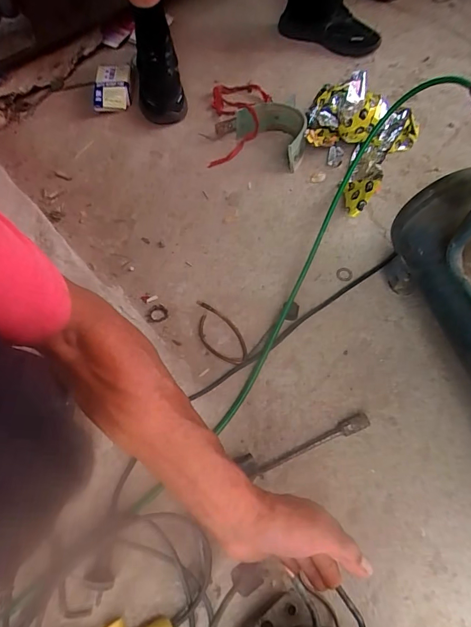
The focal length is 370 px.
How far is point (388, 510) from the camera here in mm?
499

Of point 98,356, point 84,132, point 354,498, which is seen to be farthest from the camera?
point 84,132

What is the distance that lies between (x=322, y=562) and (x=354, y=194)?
58.8 centimetres

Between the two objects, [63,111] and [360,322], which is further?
[63,111]

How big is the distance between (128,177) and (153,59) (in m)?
0.32

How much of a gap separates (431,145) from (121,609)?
3.254 ft

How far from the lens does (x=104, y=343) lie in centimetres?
33.4

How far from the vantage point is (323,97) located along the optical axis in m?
0.76

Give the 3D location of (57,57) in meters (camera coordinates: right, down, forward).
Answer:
(-0.459, -0.661, 0.953)

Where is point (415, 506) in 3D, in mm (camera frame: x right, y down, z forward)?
(243, 261, 499)

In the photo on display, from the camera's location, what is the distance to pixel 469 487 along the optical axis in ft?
1.66

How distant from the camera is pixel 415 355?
0.60 m

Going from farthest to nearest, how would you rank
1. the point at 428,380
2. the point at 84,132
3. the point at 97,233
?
1. the point at 84,132
2. the point at 97,233
3. the point at 428,380

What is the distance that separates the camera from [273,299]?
25.82 inches

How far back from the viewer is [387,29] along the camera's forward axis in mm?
1037

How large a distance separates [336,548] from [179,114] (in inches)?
35.99

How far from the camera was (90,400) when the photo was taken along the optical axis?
34.8cm

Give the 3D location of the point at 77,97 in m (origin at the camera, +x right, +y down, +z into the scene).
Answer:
(-0.437, -0.595, 1.019)

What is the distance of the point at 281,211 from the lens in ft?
2.46

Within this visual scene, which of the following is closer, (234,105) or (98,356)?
(98,356)

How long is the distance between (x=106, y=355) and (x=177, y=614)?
34.8cm

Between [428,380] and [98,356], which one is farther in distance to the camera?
[428,380]

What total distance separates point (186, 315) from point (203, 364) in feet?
0.32
